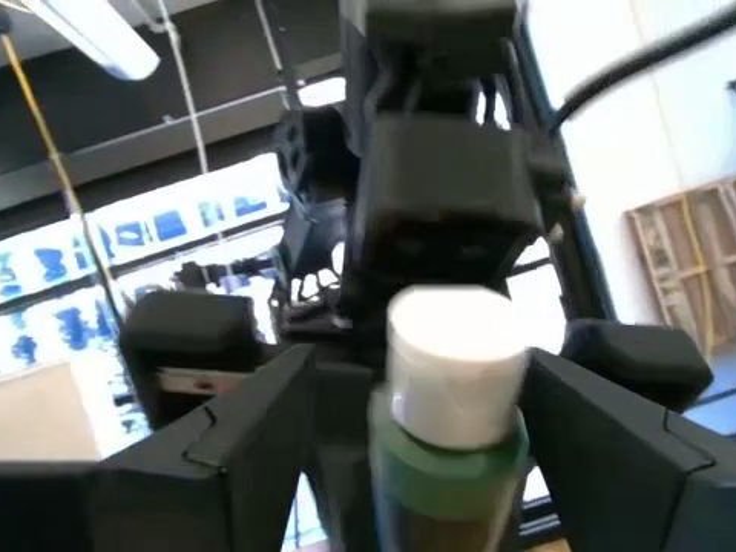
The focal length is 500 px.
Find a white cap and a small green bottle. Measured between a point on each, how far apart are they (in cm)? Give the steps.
White cap: pixel (459, 407), depth ≈ 9.0 cm
Small green bottle: pixel (451, 462), depth ≈ 9.4 cm
Difference in the image plane ≈ 1.2 cm
Depth difference = 9.4 − 9.0 = 0.4 cm
Total distance = √(difference in the image plane² + depth difference²) = √(1.2² + 0.4²) = 1.3 cm
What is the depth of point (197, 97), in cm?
320.8
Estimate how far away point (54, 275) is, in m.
3.300
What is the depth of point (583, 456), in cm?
8.0
